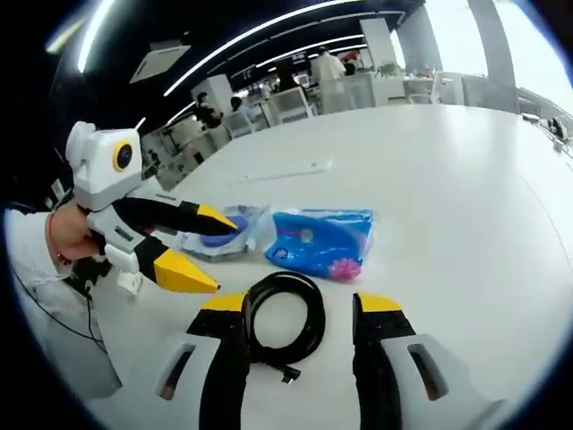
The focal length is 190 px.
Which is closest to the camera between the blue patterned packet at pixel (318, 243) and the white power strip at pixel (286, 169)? blue patterned packet
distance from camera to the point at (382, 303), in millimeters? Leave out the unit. 84
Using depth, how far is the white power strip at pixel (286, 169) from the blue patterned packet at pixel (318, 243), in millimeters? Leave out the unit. 272
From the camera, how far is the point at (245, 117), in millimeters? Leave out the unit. 2632
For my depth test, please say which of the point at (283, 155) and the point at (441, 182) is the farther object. point at (283, 155)
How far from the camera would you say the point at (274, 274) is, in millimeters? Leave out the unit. 220
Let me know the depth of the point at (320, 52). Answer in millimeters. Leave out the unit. 1924
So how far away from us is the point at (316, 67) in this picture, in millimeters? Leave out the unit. 2089
